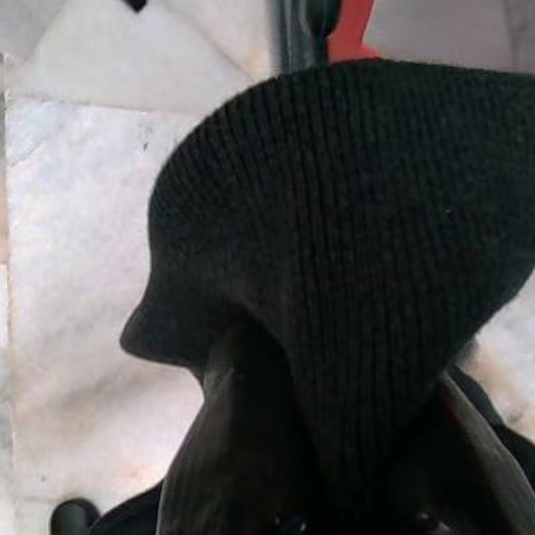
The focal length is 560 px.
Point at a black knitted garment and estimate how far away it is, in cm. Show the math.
Position in the image: (362, 208)
Edges: (205, 120), (489, 317)
Size in the image = sqrt((489 - 205)**2 + (317 - 120)**2) = 346 px
Real size ~ 3.9 cm
Depth = focal length * real size / size in the image = 560 * 3.9 / 346 = 6.3 cm
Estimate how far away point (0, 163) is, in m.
0.709
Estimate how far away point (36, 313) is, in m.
0.681
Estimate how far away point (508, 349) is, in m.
0.627
